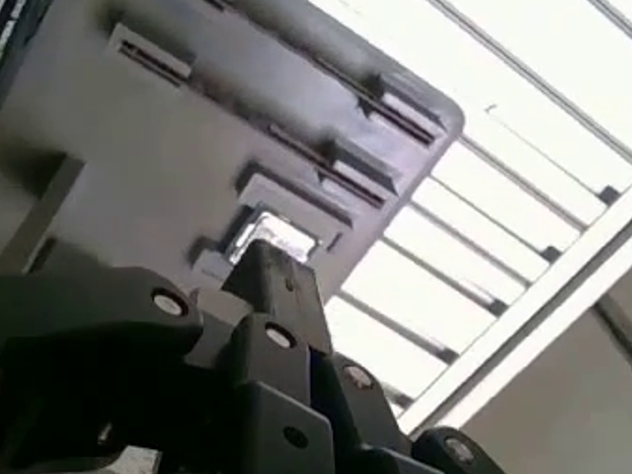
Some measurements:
depth of the point at 621,416
Measure in cm. -> ~145.8cm
please estimate depth for the point at 224,44
Measure in cm. -> ~33.3cm
How far off is the point at 162,241 from whoever took this picture, in cm? -> ~37.4cm
Distance of the point at 29,15 from the lens, in cm? -> ~26.2cm
In this picture, how far from the camera is the point at 474,170, in cm? -> ~37.8cm
